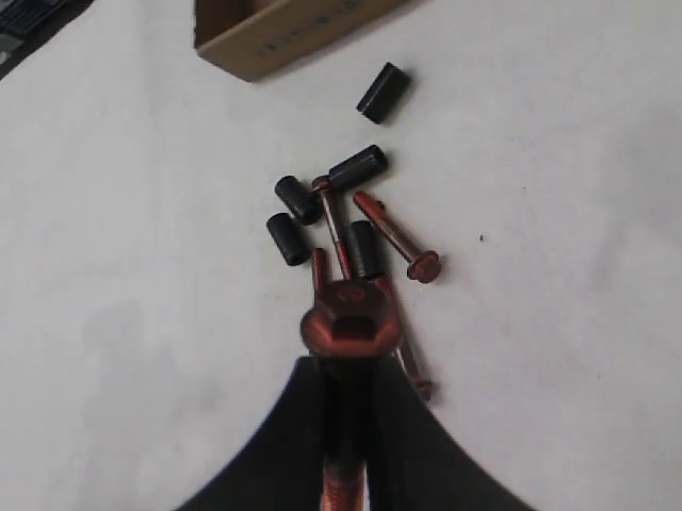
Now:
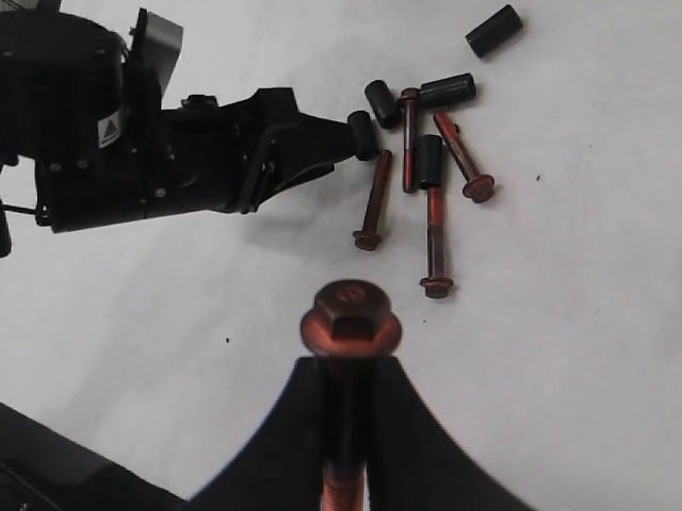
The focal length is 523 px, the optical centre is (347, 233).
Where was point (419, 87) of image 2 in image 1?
[328, 173]
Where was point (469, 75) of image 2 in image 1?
[374, 146]
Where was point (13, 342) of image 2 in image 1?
out of view
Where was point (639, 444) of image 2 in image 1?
out of view
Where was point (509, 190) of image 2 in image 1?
[456, 258]
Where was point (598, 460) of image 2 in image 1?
out of view
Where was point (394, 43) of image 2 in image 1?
[290, 131]
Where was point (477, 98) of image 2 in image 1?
[391, 167]
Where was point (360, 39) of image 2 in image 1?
[255, 137]
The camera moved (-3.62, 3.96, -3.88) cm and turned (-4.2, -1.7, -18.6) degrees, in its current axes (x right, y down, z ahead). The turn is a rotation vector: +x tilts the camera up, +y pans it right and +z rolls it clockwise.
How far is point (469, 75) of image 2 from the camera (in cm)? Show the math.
Same point in image 1: (374, 146)
Lens distortion: small
With the camera's turn undone = (374, 146) rotated by (4.2, 1.7, 18.6) degrees = (423, 122)
Disparity in y = 122 - 75 = 47 px
Pixels from centre = 122 - 233 = -111 px
Depth = (focal length × move down - pixels from centre × move ahead) / disparity = (523 × 3.96 - (-111) × (-3.88)) / 47 = (2071.08 - 430.68) / 47 = 1640.4 / 47 = 34.9 cm
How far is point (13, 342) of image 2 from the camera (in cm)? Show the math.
Same point in image 1: out of view, so can't triangulate
Depth ≈ 55.3 cm
